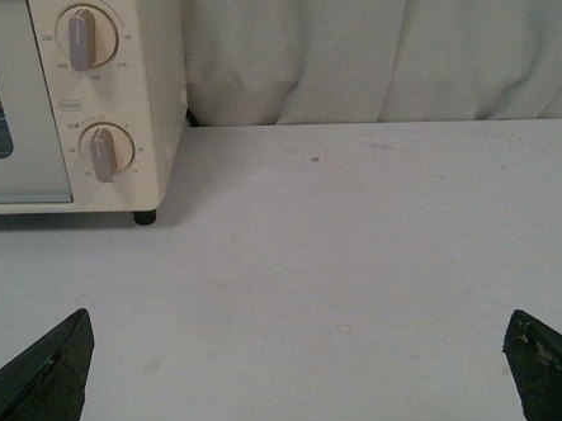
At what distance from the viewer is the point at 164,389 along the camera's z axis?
26.4cm

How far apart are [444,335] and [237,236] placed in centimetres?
16.2

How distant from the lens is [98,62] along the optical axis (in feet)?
0.971

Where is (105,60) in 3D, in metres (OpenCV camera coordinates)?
(-0.105, -0.090, 0.296)

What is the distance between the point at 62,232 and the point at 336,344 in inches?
8.87

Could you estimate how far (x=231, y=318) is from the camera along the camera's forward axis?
31.1 centimetres

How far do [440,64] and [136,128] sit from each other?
0.340 m

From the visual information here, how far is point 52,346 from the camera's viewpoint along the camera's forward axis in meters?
0.082

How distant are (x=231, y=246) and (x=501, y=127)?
351 millimetres

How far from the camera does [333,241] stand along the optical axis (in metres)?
0.384

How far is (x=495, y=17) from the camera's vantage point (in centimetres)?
50.1

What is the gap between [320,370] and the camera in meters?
0.279

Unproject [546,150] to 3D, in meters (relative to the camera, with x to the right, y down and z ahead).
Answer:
(0.263, -0.060, 0.517)

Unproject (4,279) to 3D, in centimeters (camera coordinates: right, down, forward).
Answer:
(-18.9, 4.7, 33.2)

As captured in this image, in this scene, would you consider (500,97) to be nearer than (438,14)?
No

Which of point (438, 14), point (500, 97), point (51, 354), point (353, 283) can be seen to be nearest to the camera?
point (51, 354)

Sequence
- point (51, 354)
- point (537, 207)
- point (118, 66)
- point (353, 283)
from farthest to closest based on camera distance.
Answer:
point (537, 207), point (353, 283), point (118, 66), point (51, 354)

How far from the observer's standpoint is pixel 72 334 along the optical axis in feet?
0.284

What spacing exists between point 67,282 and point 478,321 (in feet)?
0.873

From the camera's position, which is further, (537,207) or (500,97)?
(500,97)

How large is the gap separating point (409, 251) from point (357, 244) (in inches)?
1.48

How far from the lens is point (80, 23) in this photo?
0.906ft
